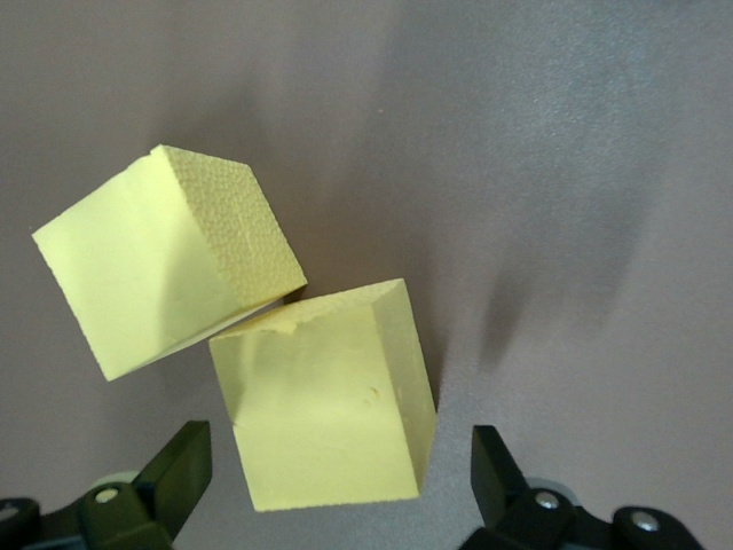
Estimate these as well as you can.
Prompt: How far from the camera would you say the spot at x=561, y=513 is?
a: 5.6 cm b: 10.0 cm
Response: b

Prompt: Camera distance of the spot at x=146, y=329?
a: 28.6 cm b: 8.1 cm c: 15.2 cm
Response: c

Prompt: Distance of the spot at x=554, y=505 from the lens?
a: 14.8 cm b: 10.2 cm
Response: b

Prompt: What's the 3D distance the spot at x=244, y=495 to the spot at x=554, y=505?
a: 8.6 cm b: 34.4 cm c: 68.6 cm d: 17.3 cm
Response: d

